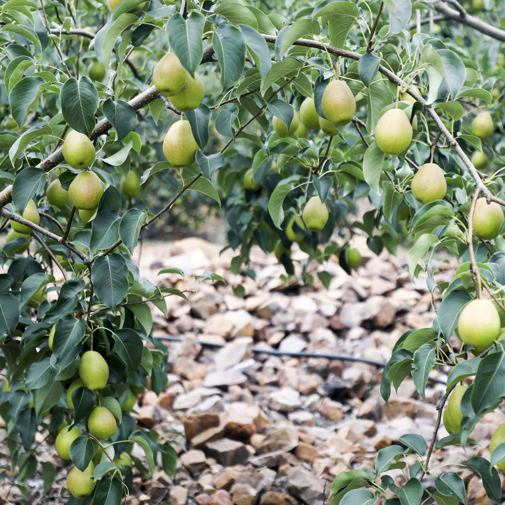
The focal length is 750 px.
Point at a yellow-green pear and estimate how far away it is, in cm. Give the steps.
Location: (479, 325)
Opposite edges: (476, 354), (481, 300)
Size in pixels = √((481 − 476)² + (354 − 300)²) = 54 px
Physical size ≈ 7.7 cm
Depth = focal length × physical size ÷ size in pixels = 750 × 7.7 ÷ 54 = 106.9 cm
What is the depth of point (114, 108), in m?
1.31
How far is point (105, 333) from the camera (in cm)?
154.5
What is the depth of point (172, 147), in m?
1.35
